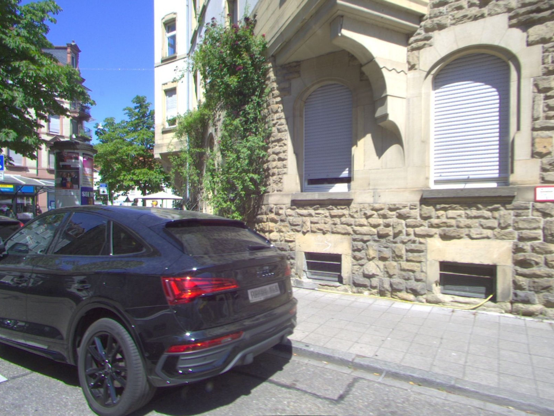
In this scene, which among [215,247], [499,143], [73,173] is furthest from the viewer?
[73,173]

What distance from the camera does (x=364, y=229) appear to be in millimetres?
5887

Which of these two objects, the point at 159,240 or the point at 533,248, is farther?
the point at 533,248

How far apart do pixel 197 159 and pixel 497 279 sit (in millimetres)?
11879

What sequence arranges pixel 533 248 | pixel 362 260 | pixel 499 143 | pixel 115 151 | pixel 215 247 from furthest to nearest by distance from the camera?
pixel 115 151, pixel 362 260, pixel 499 143, pixel 533 248, pixel 215 247

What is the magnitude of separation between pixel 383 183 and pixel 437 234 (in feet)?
3.96

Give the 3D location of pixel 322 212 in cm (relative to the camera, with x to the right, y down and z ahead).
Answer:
(86, 8, 637)

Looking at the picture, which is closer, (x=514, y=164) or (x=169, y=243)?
(x=169, y=243)

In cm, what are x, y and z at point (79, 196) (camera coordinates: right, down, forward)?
(-804, -46, 1441)

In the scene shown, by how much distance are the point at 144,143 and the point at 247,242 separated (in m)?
26.7

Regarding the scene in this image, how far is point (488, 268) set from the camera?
4.97 metres

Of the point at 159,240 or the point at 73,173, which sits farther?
the point at 73,173

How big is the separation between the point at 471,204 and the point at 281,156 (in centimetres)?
357

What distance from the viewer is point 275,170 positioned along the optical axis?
7.05m

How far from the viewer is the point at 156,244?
266 centimetres

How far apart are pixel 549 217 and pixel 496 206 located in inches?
25.3

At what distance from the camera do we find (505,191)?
463 cm

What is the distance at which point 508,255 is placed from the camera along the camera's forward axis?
4668 millimetres

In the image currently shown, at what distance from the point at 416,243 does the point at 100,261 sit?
4.46 metres

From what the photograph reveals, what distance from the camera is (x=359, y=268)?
233 inches

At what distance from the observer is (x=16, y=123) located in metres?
10.3

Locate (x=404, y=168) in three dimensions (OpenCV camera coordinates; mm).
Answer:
(2134, -633, 5573)

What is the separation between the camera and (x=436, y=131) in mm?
5490
